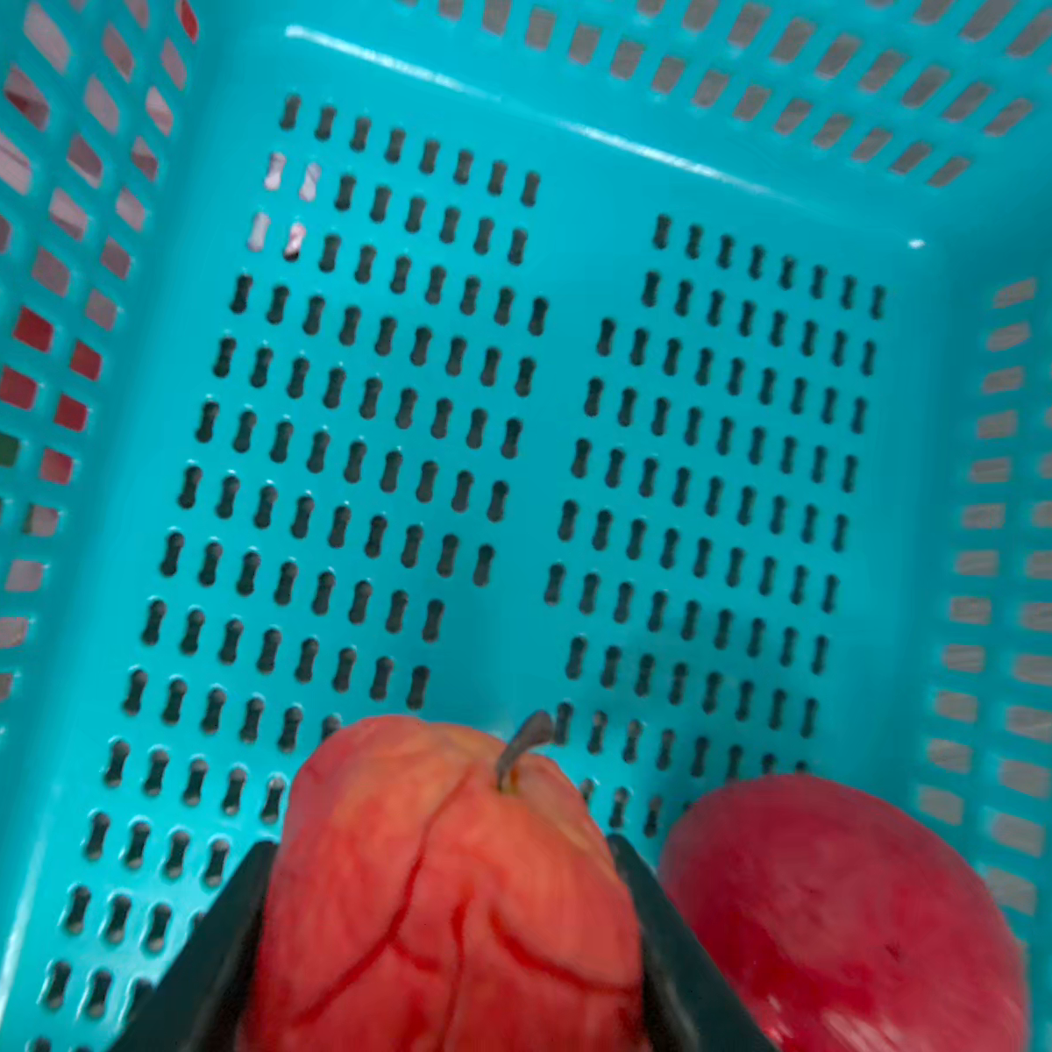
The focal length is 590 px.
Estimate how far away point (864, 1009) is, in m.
0.090
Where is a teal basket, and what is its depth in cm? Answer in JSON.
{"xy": [709, 378], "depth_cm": 15.4}
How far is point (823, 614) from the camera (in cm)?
15.3
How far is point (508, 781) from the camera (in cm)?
7.6
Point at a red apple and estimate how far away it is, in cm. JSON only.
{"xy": [451, 929], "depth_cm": 6.4}
